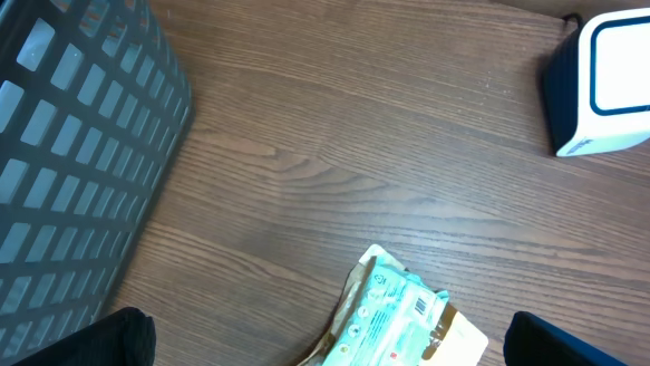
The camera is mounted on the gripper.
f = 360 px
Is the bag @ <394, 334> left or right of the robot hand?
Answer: right
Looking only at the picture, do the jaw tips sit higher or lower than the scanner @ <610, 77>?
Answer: Lower.
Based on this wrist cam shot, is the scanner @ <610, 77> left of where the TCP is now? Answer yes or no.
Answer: No.
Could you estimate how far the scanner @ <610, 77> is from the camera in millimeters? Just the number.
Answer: 340
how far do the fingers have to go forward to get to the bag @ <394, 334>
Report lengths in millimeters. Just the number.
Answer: 178
